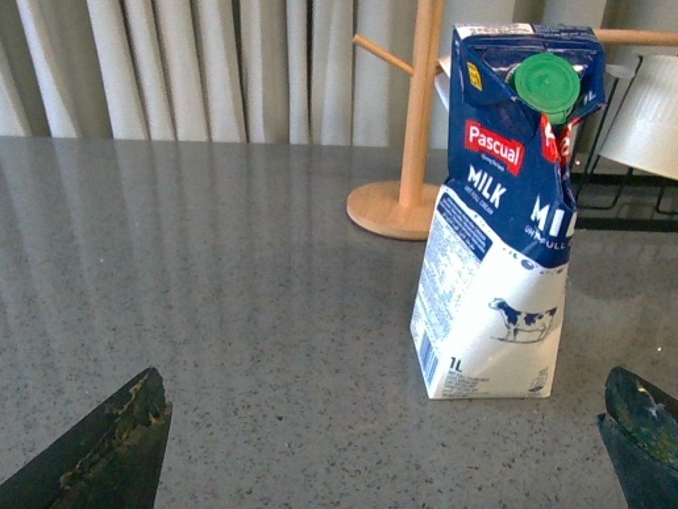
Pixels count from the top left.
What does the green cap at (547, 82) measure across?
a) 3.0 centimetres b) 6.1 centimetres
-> a) 3.0 centimetres
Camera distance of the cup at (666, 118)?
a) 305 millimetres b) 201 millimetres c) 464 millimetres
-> c) 464 millimetres
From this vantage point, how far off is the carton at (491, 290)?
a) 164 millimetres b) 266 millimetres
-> b) 266 millimetres
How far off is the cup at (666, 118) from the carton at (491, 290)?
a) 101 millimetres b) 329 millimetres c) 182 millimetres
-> b) 329 millimetres
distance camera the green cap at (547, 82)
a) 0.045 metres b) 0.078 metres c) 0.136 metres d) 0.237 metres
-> d) 0.237 metres
